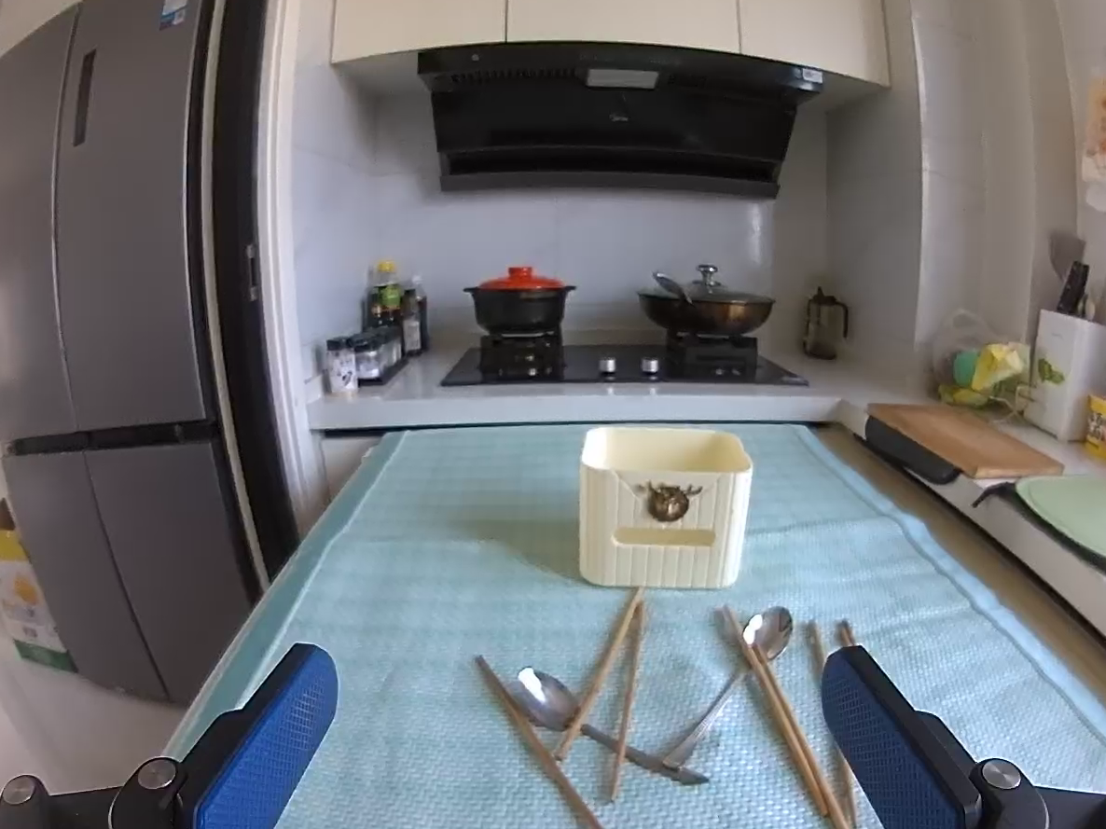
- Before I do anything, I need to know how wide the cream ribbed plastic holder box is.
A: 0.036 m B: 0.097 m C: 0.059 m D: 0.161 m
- D
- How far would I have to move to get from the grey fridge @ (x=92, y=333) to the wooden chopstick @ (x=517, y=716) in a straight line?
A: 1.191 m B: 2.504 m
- A
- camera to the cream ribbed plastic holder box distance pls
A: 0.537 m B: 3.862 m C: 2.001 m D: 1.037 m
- A
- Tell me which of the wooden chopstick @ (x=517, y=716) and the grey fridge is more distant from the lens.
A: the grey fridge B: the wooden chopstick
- A
